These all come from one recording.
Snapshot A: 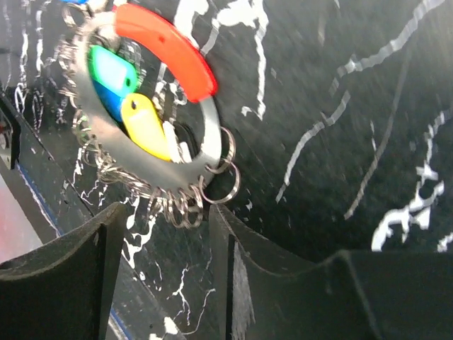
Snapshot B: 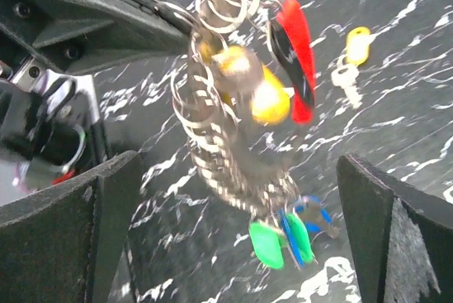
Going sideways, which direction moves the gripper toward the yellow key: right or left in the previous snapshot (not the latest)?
left

